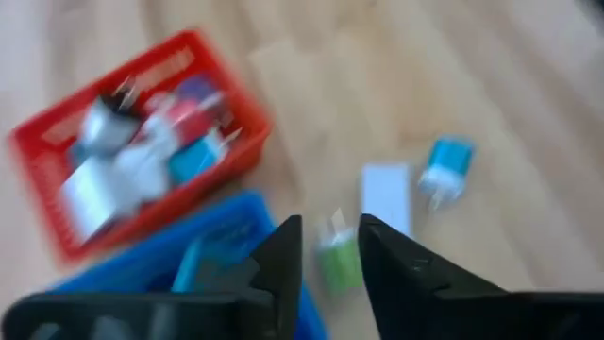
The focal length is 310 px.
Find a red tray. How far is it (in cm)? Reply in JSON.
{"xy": [181, 58], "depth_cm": 23.9}
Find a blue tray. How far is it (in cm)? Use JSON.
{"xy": [233, 223], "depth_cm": 19.3}
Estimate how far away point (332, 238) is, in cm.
20.4
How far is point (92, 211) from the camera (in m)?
0.19
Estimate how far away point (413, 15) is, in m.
0.29
